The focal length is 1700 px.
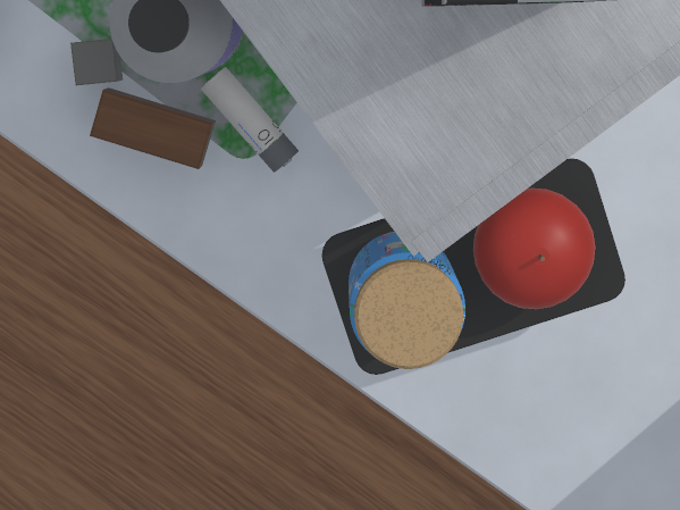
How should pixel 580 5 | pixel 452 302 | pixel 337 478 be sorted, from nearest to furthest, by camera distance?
pixel 580 5 < pixel 452 302 < pixel 337 478

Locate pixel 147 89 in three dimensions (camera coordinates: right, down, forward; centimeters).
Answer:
(-12.2, -10.5, 107.2)

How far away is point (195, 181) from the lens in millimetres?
1081

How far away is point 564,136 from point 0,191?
1.123m

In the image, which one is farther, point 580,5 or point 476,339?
point 476,339

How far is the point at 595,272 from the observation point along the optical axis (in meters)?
1.024

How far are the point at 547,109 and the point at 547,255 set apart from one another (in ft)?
0.591

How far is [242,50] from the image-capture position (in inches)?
42.08

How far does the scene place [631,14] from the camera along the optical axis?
30.94 inches

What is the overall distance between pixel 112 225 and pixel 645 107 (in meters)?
0.865

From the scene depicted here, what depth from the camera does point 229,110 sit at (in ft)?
3.459

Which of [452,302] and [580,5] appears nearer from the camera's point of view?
[580,5]

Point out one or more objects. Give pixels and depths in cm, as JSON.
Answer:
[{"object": "battery", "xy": [250, 119], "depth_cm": 105.4}, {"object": "block", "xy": [152, 127], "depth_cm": 104.5}, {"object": "bottle", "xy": [173, 32], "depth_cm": 86.3}, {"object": "jar", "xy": [404, 303], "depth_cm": 90.7}]

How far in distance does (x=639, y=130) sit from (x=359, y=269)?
0.234 m

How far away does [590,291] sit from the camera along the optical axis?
1.026 meters

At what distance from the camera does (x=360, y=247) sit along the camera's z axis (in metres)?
1.022

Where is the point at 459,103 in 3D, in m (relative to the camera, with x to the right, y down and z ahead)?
(0.055, -0.070, 0.791)

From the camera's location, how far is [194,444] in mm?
1853
